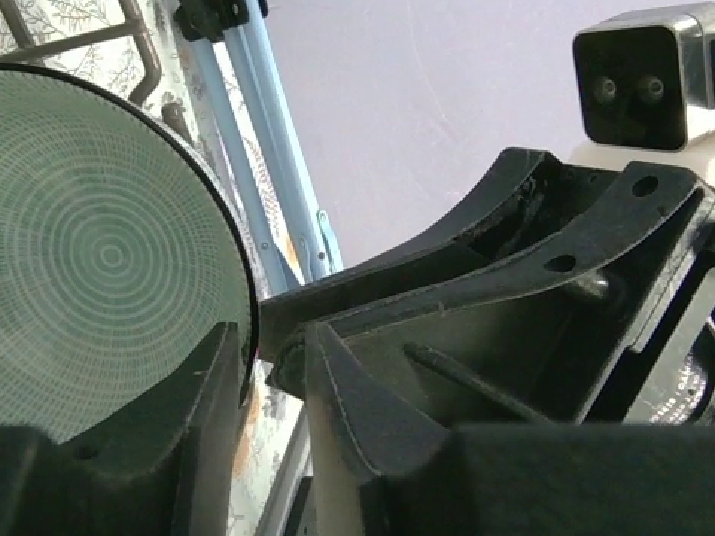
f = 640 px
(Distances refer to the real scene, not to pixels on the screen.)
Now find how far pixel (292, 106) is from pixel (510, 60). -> 208 millimetres.
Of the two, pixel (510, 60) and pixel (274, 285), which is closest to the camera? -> Pixel (274, 285).
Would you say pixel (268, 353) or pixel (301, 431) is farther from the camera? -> Pixel (301, 431).
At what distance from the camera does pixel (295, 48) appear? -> 608 millimetres.
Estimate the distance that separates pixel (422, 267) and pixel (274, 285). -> 280 millimetres.
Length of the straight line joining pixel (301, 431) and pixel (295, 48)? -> 355 millimetres.
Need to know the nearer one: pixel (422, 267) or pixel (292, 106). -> Pixel (422, 267).
